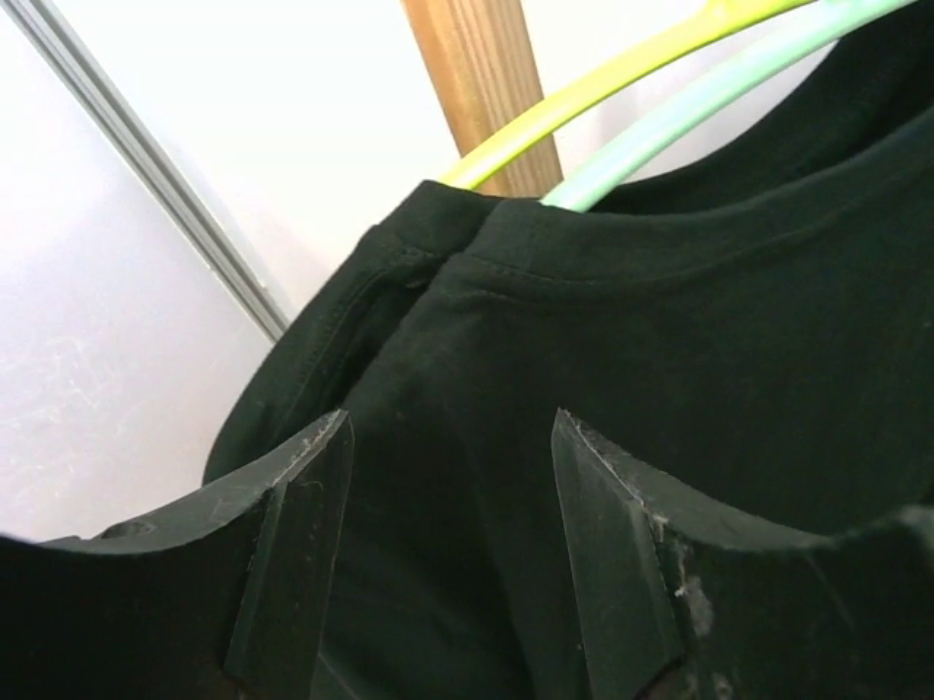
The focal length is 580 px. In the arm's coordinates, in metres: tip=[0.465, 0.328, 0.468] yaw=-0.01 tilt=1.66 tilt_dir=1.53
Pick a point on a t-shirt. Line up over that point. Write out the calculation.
T-shirt: at (731, 317)
Going straight down, the gripper lands at: (455, 433)
Error right in the image ≈ 0.084 m
Error up in the image ≈ 0.041 m
Image right, in the arm's axes = (cos(yaw), sin(yaw)) = (cos(-0.01), sin(-0.01)) = (1.000, -0.010)
Image up, in the arm's axes = (-sin(yaw), cos(yaw)) = (0.010, 1.000)
Move = error right · image right + error up · image up = 0.084 · (1.000, -0.010) + 0.041 · (0.010, 1.000) = (0.084, 0.040) m
Goal = tip + move = (0.465, 0.328) + (0.084, 0.040) = (0.549, 0.368) m
Length of the move = √(0.084² + 0.040²) = 0.093 m
Already lined up (within 0.02 m)? 0.093 ≥ 0.02, so no
